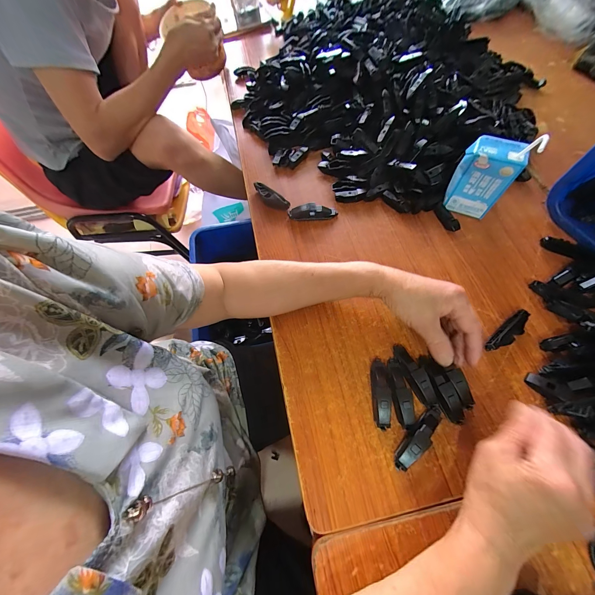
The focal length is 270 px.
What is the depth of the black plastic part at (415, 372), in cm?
33.4
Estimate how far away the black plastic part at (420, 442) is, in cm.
30.5
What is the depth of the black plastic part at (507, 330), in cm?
35.0
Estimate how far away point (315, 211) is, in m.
0.436
